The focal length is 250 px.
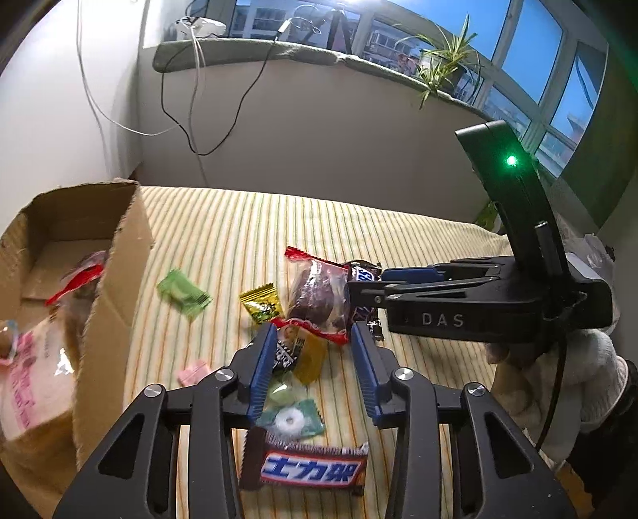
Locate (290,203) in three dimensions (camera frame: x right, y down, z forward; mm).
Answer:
(-27, -71, 278)

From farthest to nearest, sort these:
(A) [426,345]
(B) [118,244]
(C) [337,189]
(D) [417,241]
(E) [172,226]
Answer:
(C) [337,189], (D) [417,241], (E) [172,226], (A) [426,345], (B) [118,244]

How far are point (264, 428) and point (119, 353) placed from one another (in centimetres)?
10.4

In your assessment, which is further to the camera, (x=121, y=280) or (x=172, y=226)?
(x=172, y=226)

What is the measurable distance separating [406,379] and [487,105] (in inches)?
74.25

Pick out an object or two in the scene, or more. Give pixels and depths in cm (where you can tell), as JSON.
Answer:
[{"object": "amber sachet", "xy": [309, 357], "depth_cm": 15.2}, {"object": "pink candy", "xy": [193, 371], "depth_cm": 13.9}, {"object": "pink-printed bag", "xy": [32, 383]}, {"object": "windowsill", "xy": [255, 50]}, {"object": "clear red-edged pastry packet", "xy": [319, 296]}, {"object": "dark small packet", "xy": [285, 355], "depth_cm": 14.6}]

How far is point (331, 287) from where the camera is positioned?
173mm

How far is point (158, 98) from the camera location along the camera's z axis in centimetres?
38.4

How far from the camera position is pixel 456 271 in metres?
0.169

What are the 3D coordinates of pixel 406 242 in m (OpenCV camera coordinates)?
(0.112, -0.027, 0.281)

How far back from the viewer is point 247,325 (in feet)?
0.567

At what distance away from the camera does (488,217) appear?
77.4cm

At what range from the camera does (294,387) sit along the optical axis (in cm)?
14.0

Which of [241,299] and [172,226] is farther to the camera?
[172,226]

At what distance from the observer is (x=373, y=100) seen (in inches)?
18.90

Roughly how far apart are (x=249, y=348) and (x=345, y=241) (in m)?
0.182

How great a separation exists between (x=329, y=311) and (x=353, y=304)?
0.082 feet

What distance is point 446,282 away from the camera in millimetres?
122
